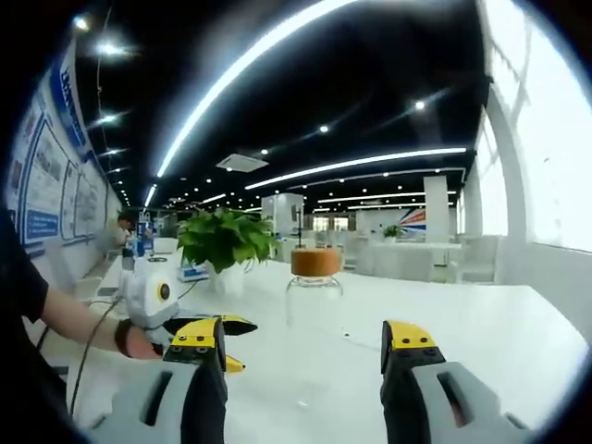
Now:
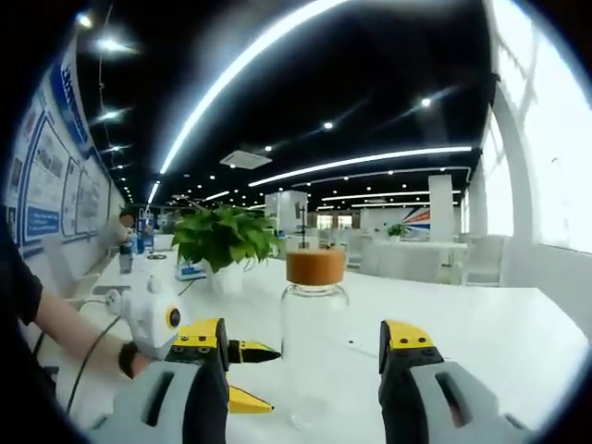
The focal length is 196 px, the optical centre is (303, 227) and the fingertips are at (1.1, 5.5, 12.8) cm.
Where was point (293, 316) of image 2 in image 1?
[296, 306]
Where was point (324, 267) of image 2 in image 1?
[323, 260]
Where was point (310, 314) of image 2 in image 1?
[310, 305]
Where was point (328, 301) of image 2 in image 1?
[325, 291]
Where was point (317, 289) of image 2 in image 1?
[317, 279]
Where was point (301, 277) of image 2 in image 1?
[303, 270]
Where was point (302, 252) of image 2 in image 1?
[302, 251]
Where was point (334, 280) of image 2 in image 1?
[332, 272]
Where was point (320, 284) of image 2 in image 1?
[319, 275]
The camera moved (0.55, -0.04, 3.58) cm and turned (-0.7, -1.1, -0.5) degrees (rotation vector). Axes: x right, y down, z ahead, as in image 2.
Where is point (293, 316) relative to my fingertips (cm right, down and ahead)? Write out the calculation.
Match in image 1: (296, 306)
Lens distortion: too large to triangulate
Estimated depth ~ 15.6 cm
Right of the camera ~ -0.9 cm
Down from the camera ~ 7.7 cm
Offset = (right, down, depth) - fingertips = (-0.9, 7.7, 15.6) - (1.1, 5.5, 12.8) = (-2.0, 2.2, 2.8) cm
Would the fingertips close on that exact spot? no
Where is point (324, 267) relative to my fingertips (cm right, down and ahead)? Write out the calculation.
Match in image 1: (323, 260)
Lens distortion: small
With the camera's turn undone = (323, 260) rotated by (0.7, 1.1, 0.5) degrees = (326, 258)
Disparity in y = 258 - 267 = -9 px, too small to triangulate
Estimated depth ~ 14.8 cm
Right of the camera = (x - centre x) * depth / focal length = (324 - 303) * 14.8 / 196 = 1.6 cm
Down from the camera = (y - centre y) * depth / focal length = (267 - 227) * 14.8 / 196 = 3.0 cm
Offset = (right, down, depth) - fingertips = (1.6, 3.0, 14.8) - (1.1, 5.5, 12.8) = (0.5, -2.5, 2.0) cm
Would the fingertips close on that exact spot? no
